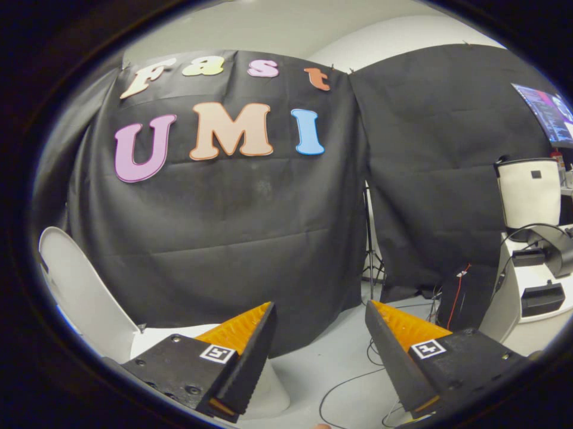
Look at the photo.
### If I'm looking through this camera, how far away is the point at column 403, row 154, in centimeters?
Maybe 67.3 cm.

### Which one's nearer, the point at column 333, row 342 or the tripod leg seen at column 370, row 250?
Pretty sure it's the point at column 333, row 342.

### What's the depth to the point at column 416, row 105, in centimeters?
56.1 cm or so.

